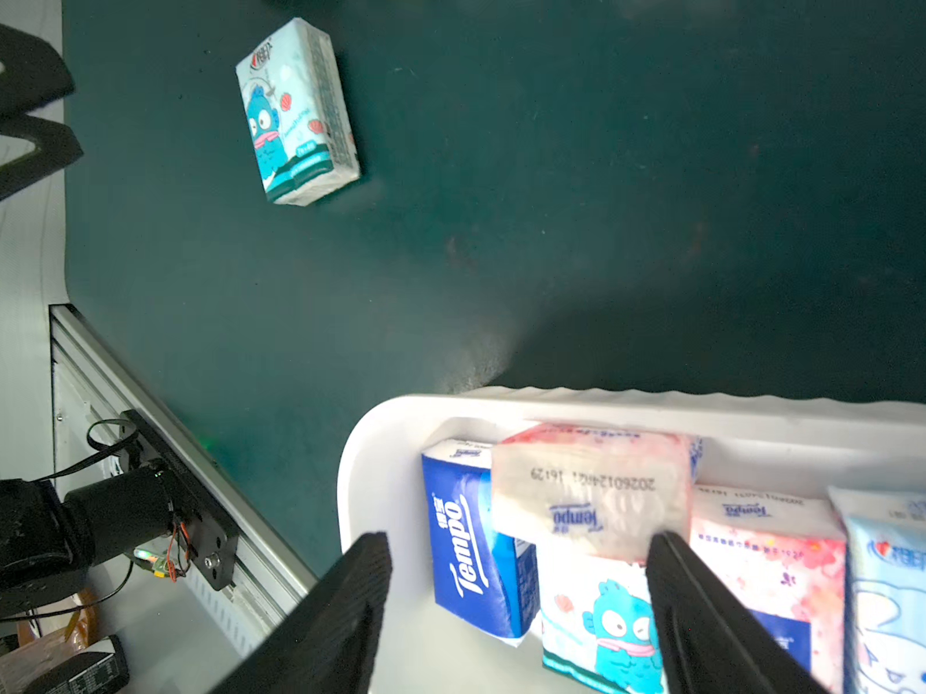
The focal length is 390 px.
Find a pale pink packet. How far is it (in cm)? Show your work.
Location: (591, 487)
Edges: (492, 484), (690, 500)
Apparent span = √((690 − 492)² + (500 − 484)²) = 199 px
Real span ≈ 5.4 cm
Distance from the camera = focal length × real span ÷ apparent span = 390 × 5.4 ÷ 199 = 10.6 cm
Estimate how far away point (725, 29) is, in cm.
14.3
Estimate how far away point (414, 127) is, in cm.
20.9
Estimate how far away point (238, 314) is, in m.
0.30
